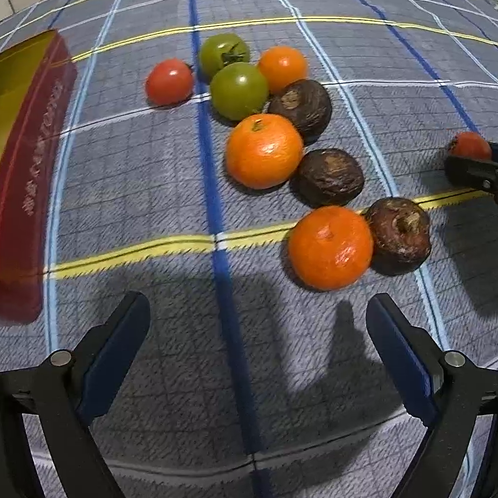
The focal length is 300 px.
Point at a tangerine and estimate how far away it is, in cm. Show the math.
Pixel: (331, 243)
Endpoints: (291, 264), (369, 231)
Span in pixels = sqrt((369 - 291)^2 + (264 - 231)^2) = 85 px
Actual span: about 3.7 cm
Distance from the camera = focal length * actual span / span in pixels = 300 * 3.7 / 85 = 13.1 cm
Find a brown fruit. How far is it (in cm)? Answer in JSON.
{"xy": [397, 221], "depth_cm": 13.3}
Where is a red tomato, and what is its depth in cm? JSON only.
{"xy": [170, 83], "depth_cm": 17.9}
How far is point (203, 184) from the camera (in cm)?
16.6
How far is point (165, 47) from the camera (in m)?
0.23
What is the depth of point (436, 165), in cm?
17.6
